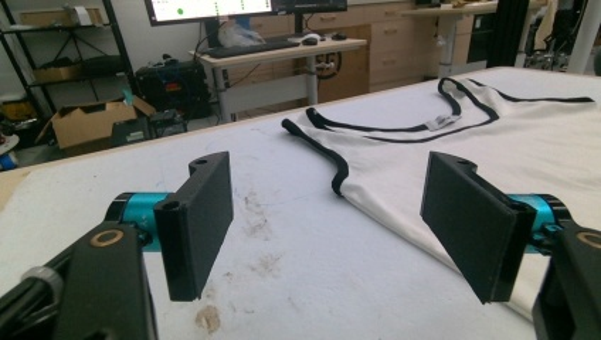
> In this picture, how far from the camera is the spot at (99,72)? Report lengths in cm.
Maybe 245.3 centimeters.
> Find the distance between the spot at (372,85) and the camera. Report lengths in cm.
Somewhere near 260.9 centimeters.
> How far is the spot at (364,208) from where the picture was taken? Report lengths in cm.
I'd say 22.8 centimeters.
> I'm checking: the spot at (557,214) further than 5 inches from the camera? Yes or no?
No
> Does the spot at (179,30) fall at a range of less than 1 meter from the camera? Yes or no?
No
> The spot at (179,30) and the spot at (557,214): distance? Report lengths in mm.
3133 millimeters
